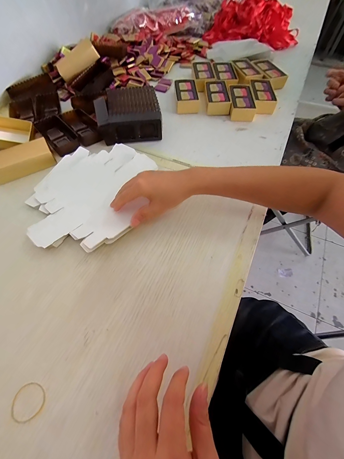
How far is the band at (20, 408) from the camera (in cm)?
23.5
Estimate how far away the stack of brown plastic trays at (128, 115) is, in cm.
47.4
